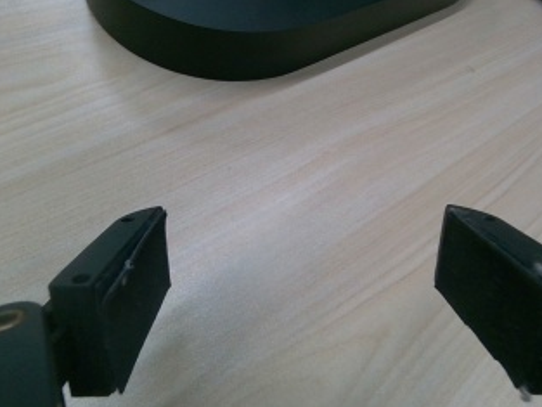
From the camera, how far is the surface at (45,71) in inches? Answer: 6.7 inches
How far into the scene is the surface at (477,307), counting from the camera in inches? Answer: 3.3 inches
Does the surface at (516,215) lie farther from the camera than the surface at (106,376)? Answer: yes
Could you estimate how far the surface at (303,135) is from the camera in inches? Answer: 7.2 inches
